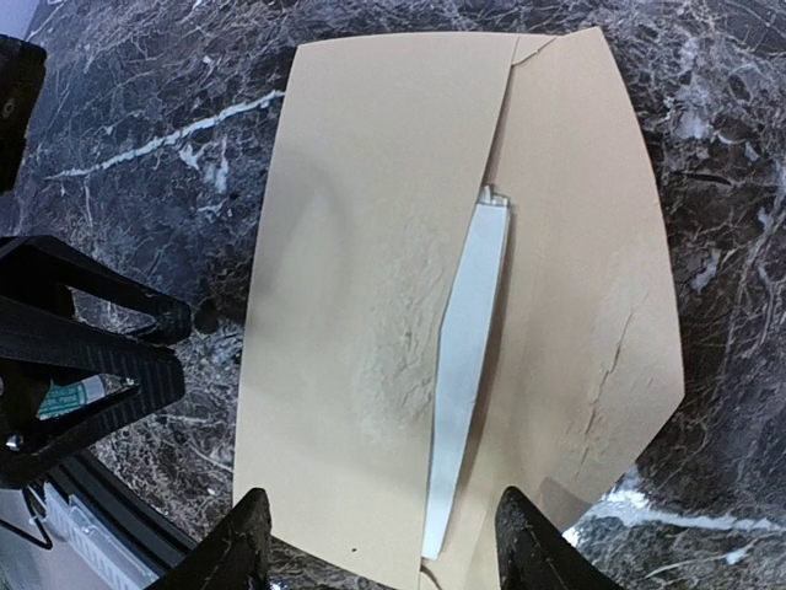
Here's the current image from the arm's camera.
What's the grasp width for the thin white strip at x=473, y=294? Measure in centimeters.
1.3 cm
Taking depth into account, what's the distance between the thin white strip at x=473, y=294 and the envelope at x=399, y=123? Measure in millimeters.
66 mm
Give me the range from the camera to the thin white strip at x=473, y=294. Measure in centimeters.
12.9 cm
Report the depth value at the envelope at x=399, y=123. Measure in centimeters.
14.2 cm
